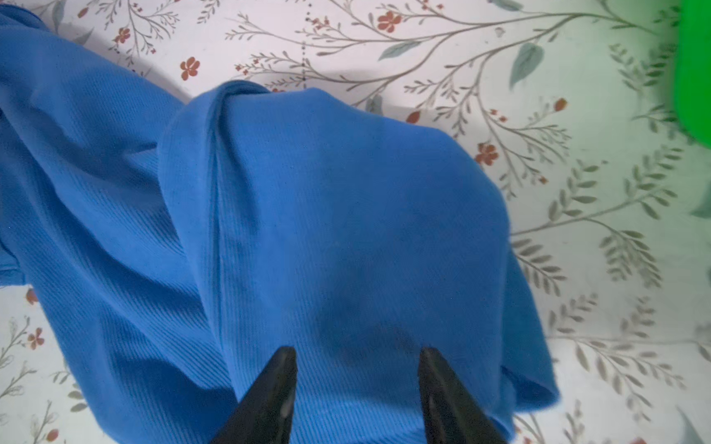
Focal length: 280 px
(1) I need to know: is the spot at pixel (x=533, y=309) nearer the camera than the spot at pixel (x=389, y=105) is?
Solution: Yep.
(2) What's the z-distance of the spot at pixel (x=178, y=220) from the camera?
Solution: 0.13 m.
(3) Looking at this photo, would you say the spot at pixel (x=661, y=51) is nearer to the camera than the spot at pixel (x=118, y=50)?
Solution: Yep.
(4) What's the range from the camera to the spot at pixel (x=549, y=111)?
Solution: 0.16 m.
